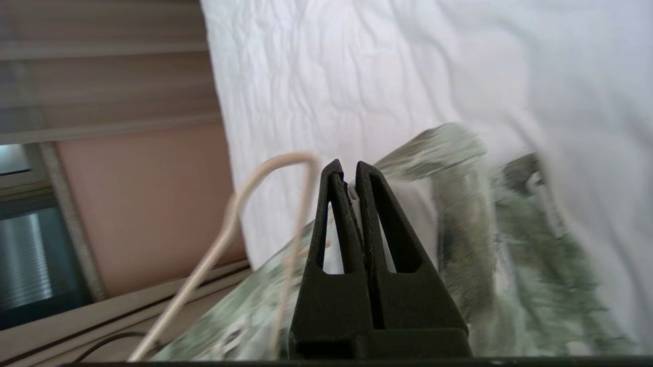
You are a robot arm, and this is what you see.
> Looking at this photo, what's the depth of the spot at pixel column 492, row 19? Measure in cm.
21.0 centimetres
> Which is the closer of the two, the spot at pixel column 303, row 56 or the spot at pixel column 511, row 107?
the spot at pixel column 511, row 107
> Is the spot at pixel column 497, row 68 less than 10 centimetres away from where the picture was taken?
no
> From the spot at pixel column 497, row 68, how far is the spot at pixel column 492, row 19? Measure in cm.
3.1 centimetres
> Let me know the depth of the spot at pixel column 565, row 137. Measure in cm.
18.5 centimetres
